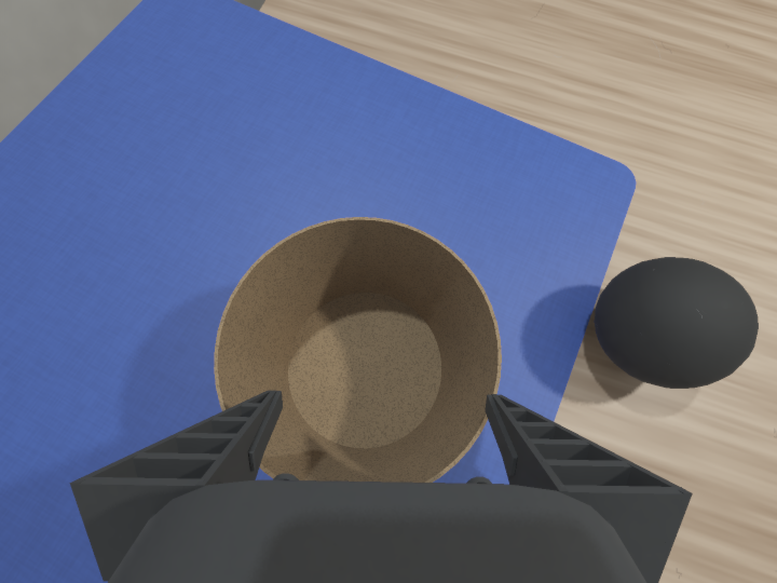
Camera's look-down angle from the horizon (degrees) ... 73
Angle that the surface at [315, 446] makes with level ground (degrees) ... 81
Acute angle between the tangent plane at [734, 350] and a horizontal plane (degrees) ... 37
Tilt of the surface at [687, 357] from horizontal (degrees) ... 50
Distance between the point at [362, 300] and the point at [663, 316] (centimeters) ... 14.9
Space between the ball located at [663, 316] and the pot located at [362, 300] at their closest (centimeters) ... 7.4
